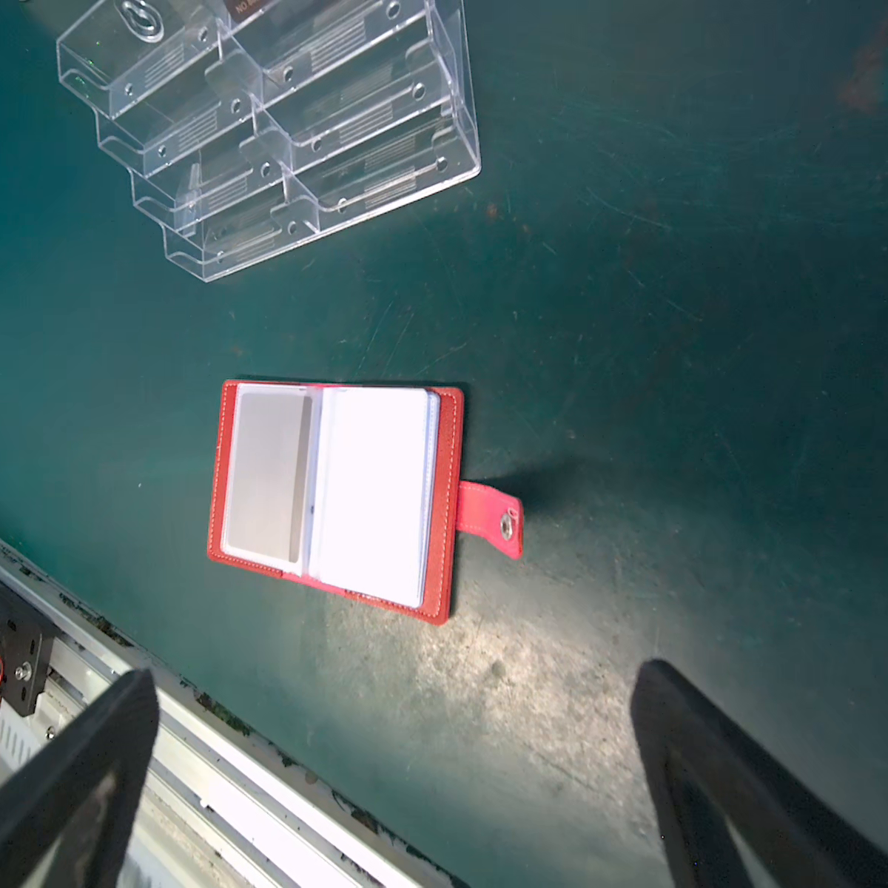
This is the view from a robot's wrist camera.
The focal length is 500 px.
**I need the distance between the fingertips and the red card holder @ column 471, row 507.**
Approximately 0.147 meters.

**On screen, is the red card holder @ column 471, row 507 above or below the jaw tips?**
Above.

